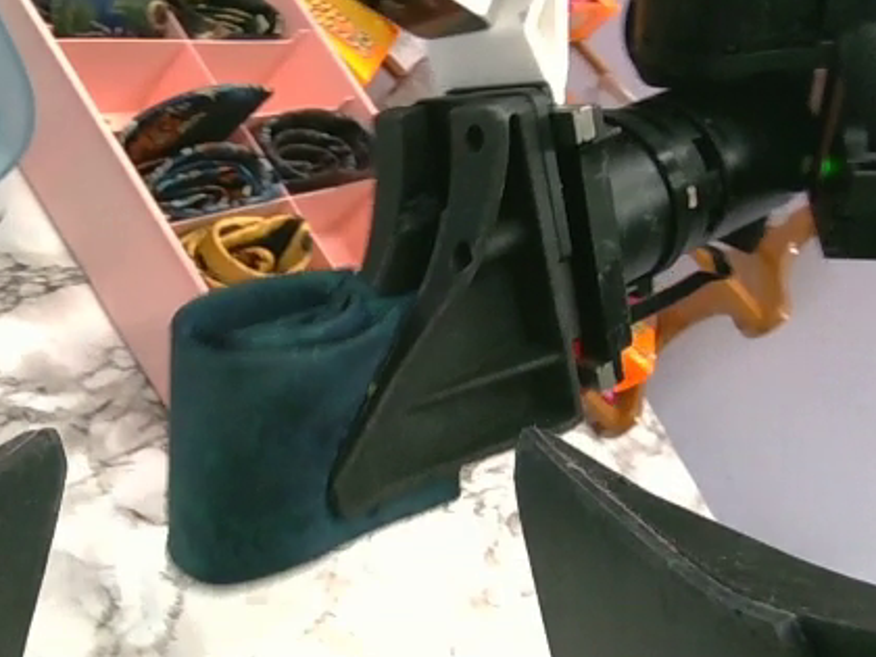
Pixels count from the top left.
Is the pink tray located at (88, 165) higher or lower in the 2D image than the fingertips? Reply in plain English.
The pink tray located at (88, 165) is higher in the 2D image.

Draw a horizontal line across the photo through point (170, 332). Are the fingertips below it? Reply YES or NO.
YES

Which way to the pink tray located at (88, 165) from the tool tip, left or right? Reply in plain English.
Left!

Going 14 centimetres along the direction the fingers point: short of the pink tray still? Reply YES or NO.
YES

